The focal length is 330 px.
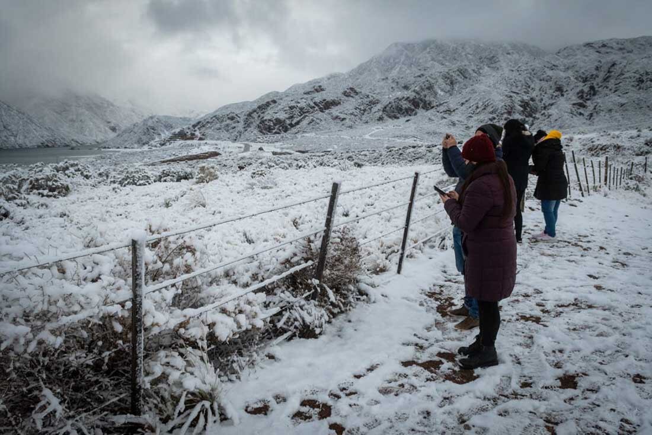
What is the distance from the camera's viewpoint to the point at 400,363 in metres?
3.03

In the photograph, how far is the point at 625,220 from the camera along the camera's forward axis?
25.8 feet

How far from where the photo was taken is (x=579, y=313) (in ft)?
12.1

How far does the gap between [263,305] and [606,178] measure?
15.4 metres

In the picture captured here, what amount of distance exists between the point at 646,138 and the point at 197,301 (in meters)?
33.3

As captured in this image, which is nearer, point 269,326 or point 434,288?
point 269,326

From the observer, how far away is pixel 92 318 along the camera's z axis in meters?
2.04

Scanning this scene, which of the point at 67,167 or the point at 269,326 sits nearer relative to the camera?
the point at 269,326

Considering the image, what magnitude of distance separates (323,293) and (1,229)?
450cm

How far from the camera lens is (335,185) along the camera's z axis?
134 inches

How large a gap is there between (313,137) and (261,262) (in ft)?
231

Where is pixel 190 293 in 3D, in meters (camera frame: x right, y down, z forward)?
(-1.20, 0.67, 2.93)

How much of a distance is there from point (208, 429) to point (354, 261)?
2.35 m

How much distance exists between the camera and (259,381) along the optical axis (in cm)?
277

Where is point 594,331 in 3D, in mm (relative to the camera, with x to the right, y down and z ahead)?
(2678, 1137, 3303)

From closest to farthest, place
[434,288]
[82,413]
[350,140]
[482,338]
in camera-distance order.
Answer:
[82,413], [482,338], [434,288], [350,140]

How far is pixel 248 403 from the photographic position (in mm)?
2531

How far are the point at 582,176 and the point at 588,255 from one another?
1378 centimetres

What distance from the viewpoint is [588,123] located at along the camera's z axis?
6512cm

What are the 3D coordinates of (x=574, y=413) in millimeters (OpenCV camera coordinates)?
(1730, 1366, 2312)

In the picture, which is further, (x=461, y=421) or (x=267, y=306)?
(x=267, y=306)

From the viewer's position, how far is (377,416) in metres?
2.40

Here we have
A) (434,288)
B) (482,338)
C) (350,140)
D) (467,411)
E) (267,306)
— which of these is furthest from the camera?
(350,140)
